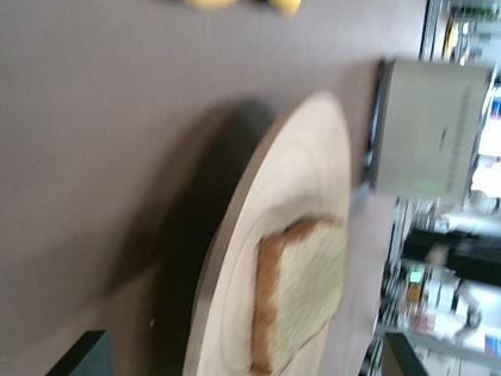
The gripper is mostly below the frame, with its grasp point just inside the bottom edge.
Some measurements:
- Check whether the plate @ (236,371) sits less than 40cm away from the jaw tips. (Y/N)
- Y.
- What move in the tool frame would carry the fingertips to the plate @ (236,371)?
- Left: 1.8cm; down: 8.9cm; forward: 16.6cm.
